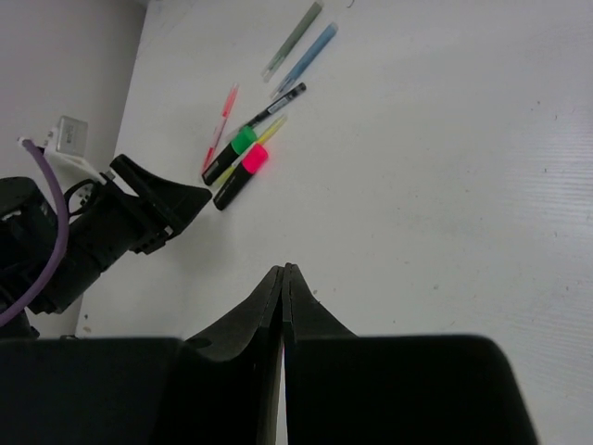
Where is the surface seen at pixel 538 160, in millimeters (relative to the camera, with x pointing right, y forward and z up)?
(197, 297, 53)

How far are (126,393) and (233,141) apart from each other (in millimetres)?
488

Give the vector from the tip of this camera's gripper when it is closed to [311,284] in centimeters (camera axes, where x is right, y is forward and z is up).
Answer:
(2.0, 25.9, -4.6)

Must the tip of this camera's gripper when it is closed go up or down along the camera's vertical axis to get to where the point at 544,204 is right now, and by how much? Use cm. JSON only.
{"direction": "up", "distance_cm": 3.6}

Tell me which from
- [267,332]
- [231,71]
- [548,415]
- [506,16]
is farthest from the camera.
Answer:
[231,71]

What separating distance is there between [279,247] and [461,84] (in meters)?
0.26

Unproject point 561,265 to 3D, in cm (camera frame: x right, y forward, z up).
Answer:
(20.2, 27.8, -3.1)

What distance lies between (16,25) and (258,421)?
860 millimetres

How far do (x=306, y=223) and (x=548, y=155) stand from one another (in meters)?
0.24

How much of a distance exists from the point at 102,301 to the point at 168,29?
52.2cm

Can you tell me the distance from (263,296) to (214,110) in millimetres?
504

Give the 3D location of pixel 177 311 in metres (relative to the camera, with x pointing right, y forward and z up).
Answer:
(-0.177, 0.537, -0.127)

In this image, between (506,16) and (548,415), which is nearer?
(548,415)

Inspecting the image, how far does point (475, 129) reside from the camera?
330mm

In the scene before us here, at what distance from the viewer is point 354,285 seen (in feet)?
1.24

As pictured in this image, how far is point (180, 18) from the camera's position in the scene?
663mm

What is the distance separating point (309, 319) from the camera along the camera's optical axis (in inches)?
3.50

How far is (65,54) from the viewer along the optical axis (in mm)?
711

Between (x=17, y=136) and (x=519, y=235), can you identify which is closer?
(x=519, y=235)

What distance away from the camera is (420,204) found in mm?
350

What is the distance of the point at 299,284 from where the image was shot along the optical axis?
0.12m

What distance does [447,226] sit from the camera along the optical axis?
33.2cm

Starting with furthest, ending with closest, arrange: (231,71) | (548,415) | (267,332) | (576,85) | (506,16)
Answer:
(231,71) > (506,16) > (576,85) > (548,415) > (267,332)

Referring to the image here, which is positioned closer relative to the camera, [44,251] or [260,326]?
[260,326]

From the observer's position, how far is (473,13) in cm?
34.6

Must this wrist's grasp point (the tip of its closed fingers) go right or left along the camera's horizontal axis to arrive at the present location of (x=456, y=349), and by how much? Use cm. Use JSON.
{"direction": "right", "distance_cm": 2.0}

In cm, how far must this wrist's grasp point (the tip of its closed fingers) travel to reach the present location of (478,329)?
23.1
